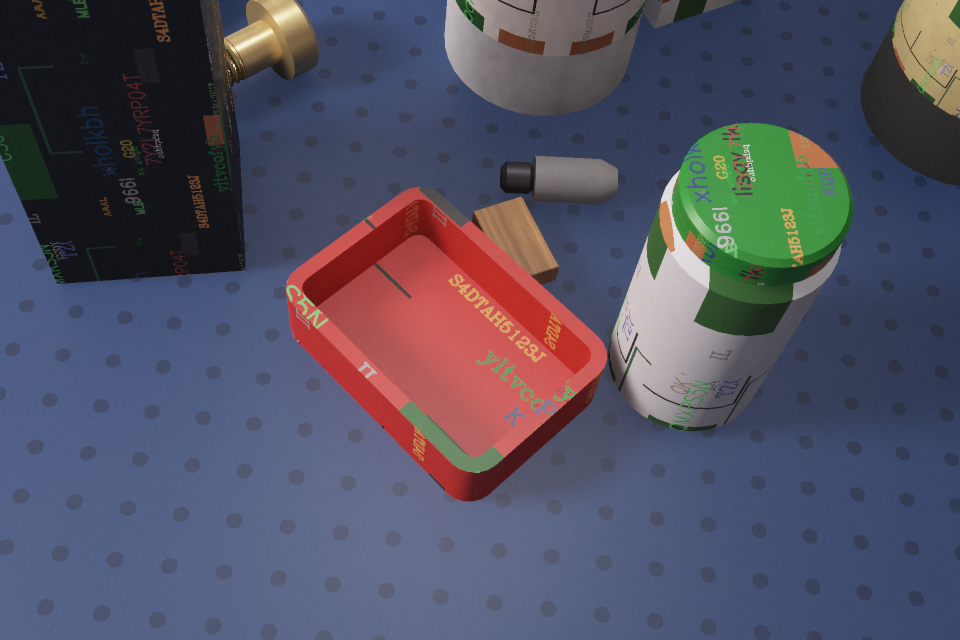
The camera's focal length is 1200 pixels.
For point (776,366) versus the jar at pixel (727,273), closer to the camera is the jar at pixel (727,273).
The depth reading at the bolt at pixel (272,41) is 52.1 centimetres.
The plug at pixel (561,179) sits 50.7 centimetres from the camera.
